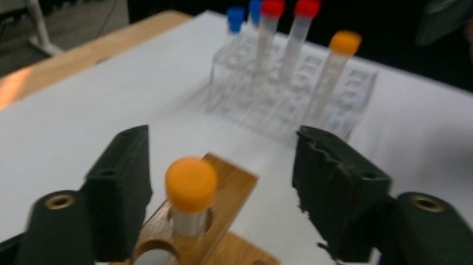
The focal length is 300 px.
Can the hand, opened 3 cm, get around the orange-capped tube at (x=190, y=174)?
yes

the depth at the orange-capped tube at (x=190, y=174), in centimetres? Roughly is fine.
12 cm

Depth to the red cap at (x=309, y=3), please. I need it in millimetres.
286 mm

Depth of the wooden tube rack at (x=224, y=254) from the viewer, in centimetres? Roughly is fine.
21 cm

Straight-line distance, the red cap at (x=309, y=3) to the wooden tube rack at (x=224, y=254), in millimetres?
245 mm

